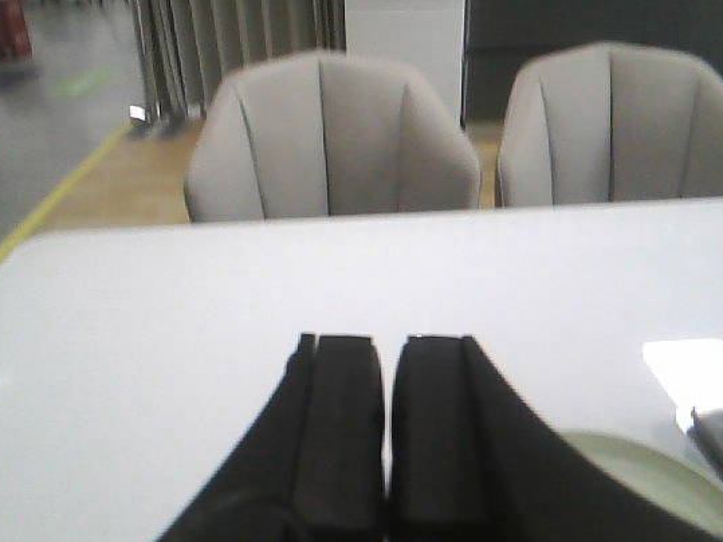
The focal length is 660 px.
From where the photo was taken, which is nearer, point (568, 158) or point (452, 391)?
point (452, 391)

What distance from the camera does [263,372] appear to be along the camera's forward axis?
2.047 feet

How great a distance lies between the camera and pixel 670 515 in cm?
6.9

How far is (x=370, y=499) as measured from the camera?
78 mm

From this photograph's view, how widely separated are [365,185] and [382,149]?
0.073 m

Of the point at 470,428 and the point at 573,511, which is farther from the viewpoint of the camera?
the point at 470,428

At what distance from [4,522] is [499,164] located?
33.80 inches

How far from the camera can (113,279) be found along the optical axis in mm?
772

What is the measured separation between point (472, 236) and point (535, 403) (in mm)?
317

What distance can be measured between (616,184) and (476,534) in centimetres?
124.0

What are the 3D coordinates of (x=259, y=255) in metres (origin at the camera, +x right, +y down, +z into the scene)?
(-0.126, -0.019, 0.818)

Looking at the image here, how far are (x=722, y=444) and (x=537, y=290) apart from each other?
0.924 ft

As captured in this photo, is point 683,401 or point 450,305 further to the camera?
point 450,305

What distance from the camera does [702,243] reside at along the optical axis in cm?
81.4

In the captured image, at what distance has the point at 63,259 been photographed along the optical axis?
817 mm

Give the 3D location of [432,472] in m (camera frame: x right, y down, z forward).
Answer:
(0.009, 0.025, 0.084)

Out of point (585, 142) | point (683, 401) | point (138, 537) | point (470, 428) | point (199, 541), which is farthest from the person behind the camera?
point (585, 142)

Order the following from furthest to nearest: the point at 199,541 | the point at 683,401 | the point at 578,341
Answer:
the point at 578,341, the point at 683,401, the point at 199,541

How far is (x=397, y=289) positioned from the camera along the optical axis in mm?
741

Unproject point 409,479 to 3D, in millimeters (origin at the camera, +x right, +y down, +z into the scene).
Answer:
(6, 26, 84)

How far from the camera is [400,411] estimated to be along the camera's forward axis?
0.096 meters

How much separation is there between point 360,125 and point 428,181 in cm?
15.8

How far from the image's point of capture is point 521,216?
90.1 cm
